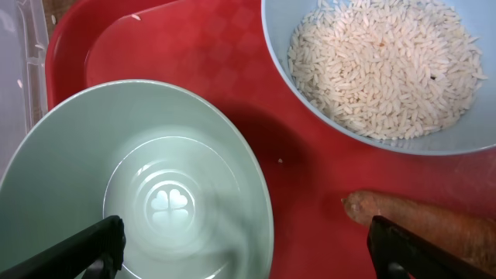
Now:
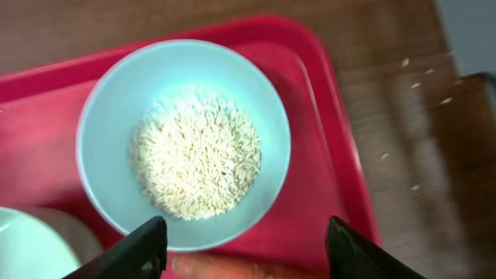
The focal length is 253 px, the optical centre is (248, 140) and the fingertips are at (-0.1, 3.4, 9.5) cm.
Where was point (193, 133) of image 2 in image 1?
[380, 27]
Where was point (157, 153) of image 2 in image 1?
[331, 52]
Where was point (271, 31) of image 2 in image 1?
out of view
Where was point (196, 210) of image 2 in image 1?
[394, 125]
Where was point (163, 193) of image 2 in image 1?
[344, 101]
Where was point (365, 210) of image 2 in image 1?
out of view
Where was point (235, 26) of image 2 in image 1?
out of view
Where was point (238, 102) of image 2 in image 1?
out of view
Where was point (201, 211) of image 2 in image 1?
[401, 128]
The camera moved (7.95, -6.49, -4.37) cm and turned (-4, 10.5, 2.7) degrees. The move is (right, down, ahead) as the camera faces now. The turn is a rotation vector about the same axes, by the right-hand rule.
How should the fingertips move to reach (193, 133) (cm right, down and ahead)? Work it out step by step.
Same point in image 1: (380, 27)
Lens distortion: small
With the camera's turn undone = (380, 27) rotated by (4, -10.5, -2.7) degrees = (323, 9)
Disparity in x = 323 − 193 = 130 px
Pixels from centre = 323 − 248 = 75 px
Depth = (focal length × move right − pixels from centre × move ahead) ÷ disparity = (253 × 7.95 − 75 × (-4.37)) ÷ 130 = (2011.35 − (-327.75)) ÷ 130 = 2339.1 ÷ 130 = 18.0 cm
Right of the camera = (x − centre x) × depth ÷ focal length = (193 − 248) × 18.0 ÷ 253 = -3.9 cm
Down from the camera = (y − centre y) × depth ÷ focal length = (133 − 140) × 18.0 ÷ 253 = -0.5 cm
From the fingertips = (right, down, depth) − fingertips = (-3.9, -0.5, 18.0) − (-0.1, 3.4, 9.5) = (-3.8, -3.9, 8.5) cm
Is that point where the fingertips would close? no
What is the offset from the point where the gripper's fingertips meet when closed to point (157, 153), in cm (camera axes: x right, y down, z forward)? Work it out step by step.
Same point in image 1: (331, 52)
Lens distortion: small
With the camera's turn undone = (331, 52) rotated by (4, -10.5, -2.7) degrees = (279, 33)
Disparity in x = 279 − 157 = 122 px
Pixels from centre = 279 − 248 = 31 px
Depth = (focal length × move right − pixels from centre × move ahead) ÷ disparity = (253 × 7.95 − 31 × (-4.37)) ÷ 122 = (2011.35 − (-135.47)) ÷ 122 = 2146.82 ÷ 122 = 17.6 cm
Right of the camera = (x − centre x) × depth ÷ focal length = (157 − 248) × 17.6 ÷ 253 = -6.3 cm
Down from the camera = (y − centre y) × depth ÷ focal length = (153 − 140) × 17.6 ÷ 253 = 0.9 cm
From the fingertips = (right, down, depth) − fingertips = (-6.3, 0.9, 17.6) − (-0.1, 3.4, 9.5) = (-6.2, -2.5, 8.1) cm
Is that point where the fingertips would close? no
